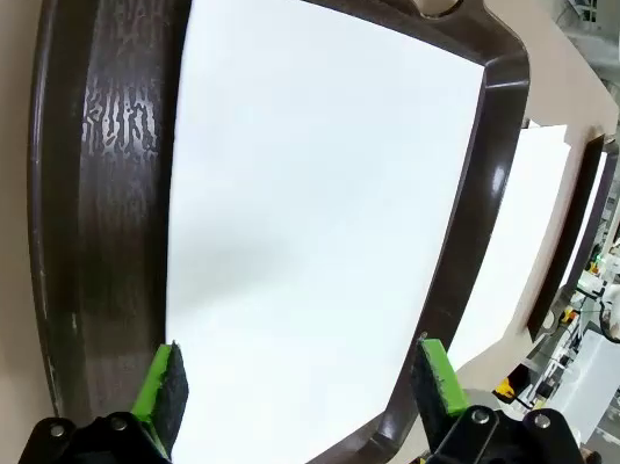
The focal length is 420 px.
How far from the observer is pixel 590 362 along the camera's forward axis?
2.043 meters

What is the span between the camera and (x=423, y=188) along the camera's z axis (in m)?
0.252

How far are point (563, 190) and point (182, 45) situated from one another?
586 mm

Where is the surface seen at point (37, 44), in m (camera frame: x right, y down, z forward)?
(-0.068, -0.047, 0.082)

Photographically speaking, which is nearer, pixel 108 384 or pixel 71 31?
pixel 71 31

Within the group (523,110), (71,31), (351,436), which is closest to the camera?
(71,31)

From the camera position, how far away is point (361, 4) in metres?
0.167

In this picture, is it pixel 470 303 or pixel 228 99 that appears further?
pixel 470 303

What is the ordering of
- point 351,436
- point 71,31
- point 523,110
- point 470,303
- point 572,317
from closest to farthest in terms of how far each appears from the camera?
1. point 71,31
2. point 523,110
3. point 351,436
4. point 470,303
5. point 572,317

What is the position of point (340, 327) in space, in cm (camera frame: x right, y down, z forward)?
(1.9, 5.8, 24.9)

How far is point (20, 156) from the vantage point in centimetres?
10.9

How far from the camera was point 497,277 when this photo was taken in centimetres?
44.3

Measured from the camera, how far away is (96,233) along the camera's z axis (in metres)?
0.132

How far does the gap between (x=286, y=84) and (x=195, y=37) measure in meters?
0.043

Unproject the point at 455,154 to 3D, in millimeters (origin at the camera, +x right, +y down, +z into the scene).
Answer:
(98, -51, 266)

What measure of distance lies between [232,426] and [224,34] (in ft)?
0.652

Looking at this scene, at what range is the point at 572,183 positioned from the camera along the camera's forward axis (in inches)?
22.37

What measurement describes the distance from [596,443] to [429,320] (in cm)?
601.4

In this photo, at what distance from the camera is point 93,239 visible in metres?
0.132

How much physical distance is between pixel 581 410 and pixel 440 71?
8.639 ft

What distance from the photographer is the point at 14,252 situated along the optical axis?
0.118 meters

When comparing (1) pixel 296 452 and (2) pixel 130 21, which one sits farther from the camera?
(1) pixel 296 452

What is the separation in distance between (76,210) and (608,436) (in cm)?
635.6
